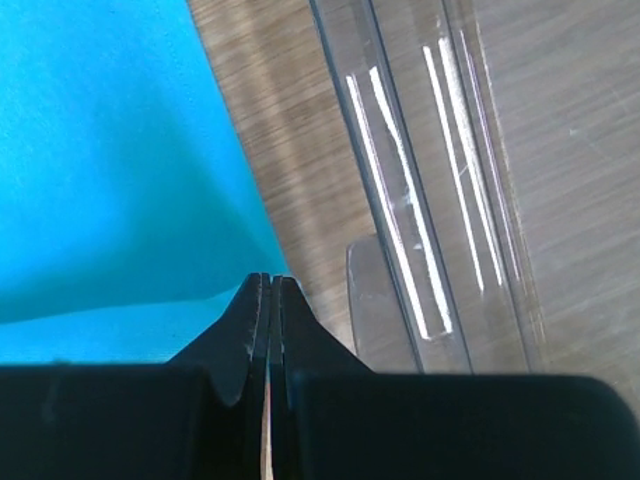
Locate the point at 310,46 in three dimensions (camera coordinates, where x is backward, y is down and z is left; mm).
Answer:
(-205, -73, 4)

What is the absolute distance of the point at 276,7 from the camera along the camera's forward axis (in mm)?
201

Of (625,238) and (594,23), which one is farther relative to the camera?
(625,238)

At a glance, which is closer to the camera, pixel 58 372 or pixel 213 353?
pixel 58 372

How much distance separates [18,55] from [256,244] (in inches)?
4.55

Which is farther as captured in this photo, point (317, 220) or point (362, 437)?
point (317, 220)

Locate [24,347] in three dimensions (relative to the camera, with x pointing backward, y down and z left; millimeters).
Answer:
(-225, 46, 126)

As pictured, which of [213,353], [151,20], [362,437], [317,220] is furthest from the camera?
[317,220]

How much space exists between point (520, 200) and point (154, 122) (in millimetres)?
149

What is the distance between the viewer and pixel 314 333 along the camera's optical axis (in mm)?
101

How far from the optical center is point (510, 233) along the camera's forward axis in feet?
0.756

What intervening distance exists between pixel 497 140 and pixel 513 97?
17 mm

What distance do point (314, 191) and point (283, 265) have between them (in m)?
0.033

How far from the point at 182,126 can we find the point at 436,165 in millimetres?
101

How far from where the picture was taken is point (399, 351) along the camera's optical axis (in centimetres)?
24.0

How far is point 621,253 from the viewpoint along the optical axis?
237 mm

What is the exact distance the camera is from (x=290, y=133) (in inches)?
8.38

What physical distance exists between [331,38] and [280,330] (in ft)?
0.455

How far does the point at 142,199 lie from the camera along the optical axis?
21.3 centimetres

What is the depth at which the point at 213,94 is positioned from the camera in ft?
0.674

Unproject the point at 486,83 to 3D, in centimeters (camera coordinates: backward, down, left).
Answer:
(-21.4, -6.1, -6.4)

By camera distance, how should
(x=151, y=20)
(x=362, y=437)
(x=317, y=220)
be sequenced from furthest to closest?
(x=317, y=220) → (x=151, y=20) → (x=362, y=437)

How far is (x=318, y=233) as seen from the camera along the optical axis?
0.224 m
